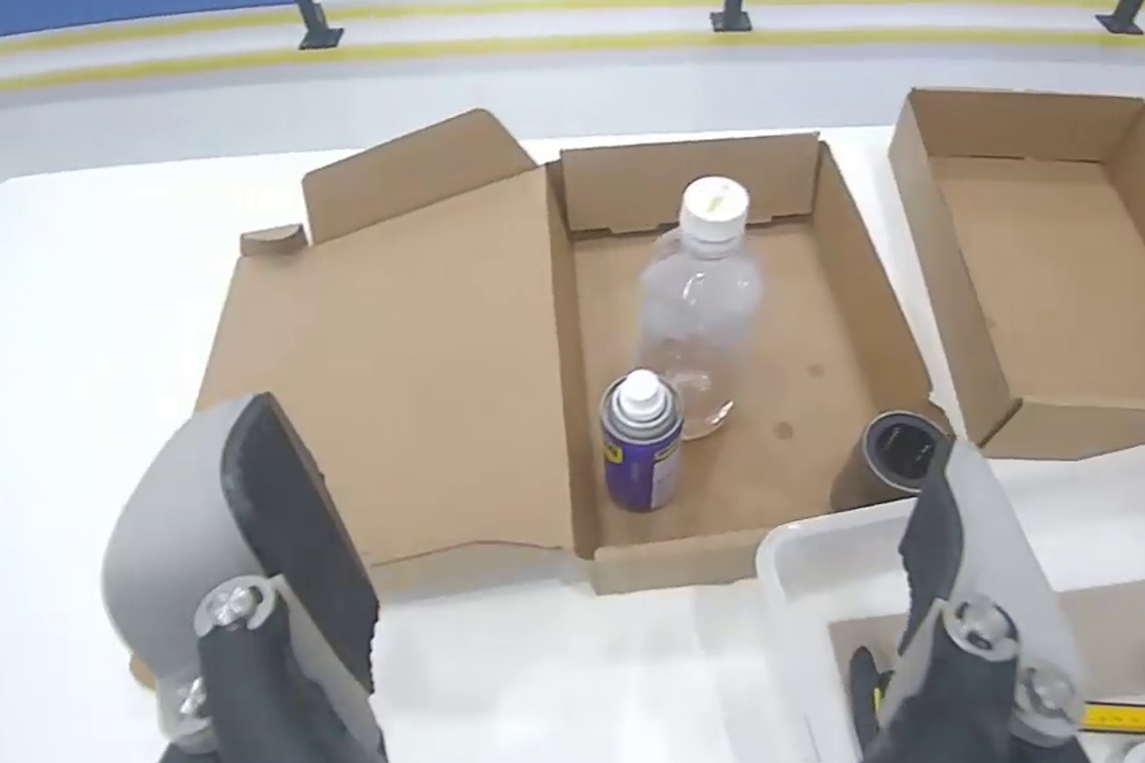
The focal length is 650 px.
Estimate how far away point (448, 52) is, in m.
2.219
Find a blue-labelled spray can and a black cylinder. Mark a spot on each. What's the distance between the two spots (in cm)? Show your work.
Blue-labelled spray can: pixel (646, 451), depth ≈ 33.8 cm
Black cylinder: pixel (892, 456), depth ≈ 35.4 cm
Difference across the image ≈ 13.6 cm
Depth difference = 35.4 - 33.8 = 1.6 cm
Total distance = sqrt(difference across the image^2 + depth difference^2) = sqrt(13.6^2 + 1.6^2) = 13.7 cm
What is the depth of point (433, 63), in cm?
218.7
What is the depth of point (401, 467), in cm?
38.6
